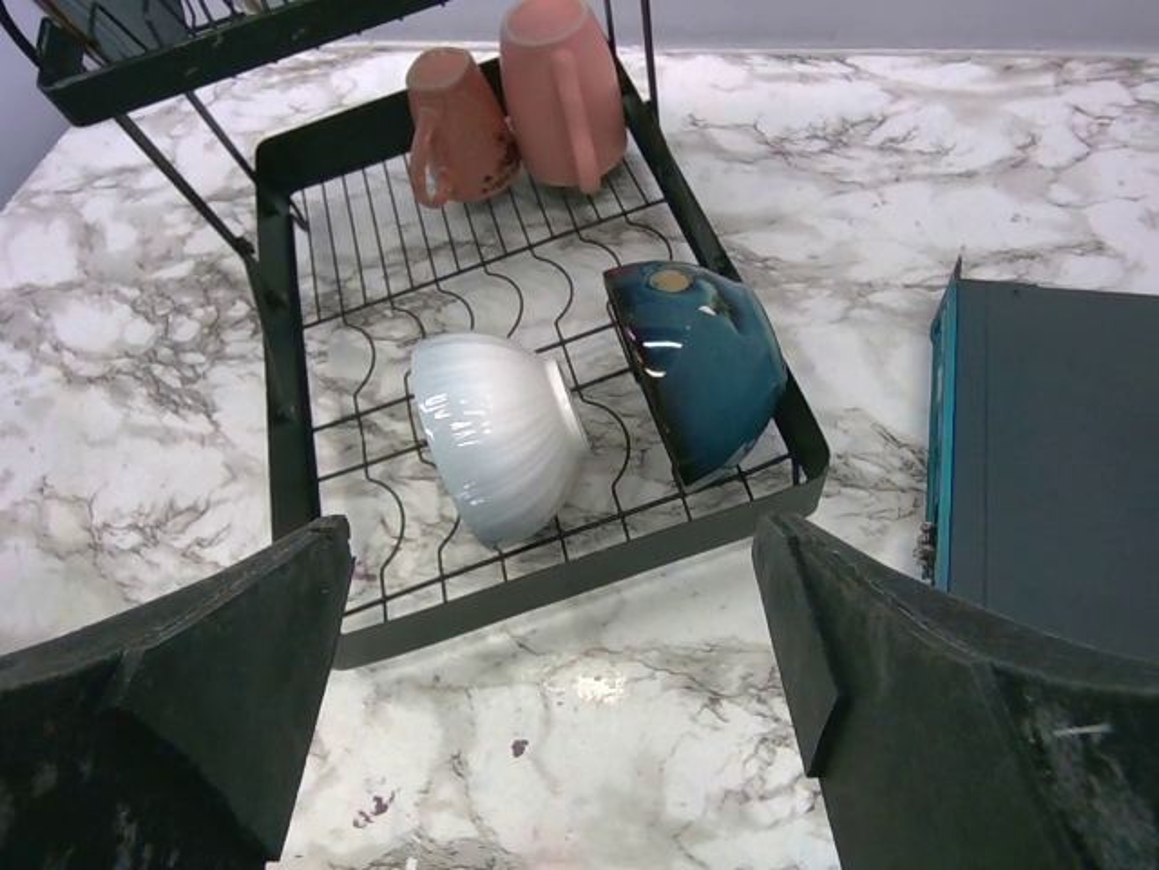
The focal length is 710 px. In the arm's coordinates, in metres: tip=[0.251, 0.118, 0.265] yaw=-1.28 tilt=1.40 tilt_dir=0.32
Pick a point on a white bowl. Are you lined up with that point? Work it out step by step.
White bowl: pixel (497, 415)
Where the gripper would land if it went straight down: (663, 720)
Error right in the image ≈ -0.059 m
Error up in the image ≈ 0.118 m
Image right, in the arm's axes = (cos(yaw), sin(yaw)) = (cos(-1.28), sin(-1.28)) = (0.287, -0.958)
Image up, in the arm's axes = (-sin(yaw), cos(yaw)) = (0.958, 0.287)
Move = error right · image right + error up · image up = -0.059 · (0.287, -0.958) + 0.118 · (0.958, 0.287) = (0.096, 0.090) m
Goal = tip + move = (0.251, 0.118) + (0.096, 0.090) = (0.347, 0.208) m
Length of the move = √(0.096² + 0.090²) = 0.132 m
Lined up (within 0.02 m)? 0.132 ≥ 0.02, so no
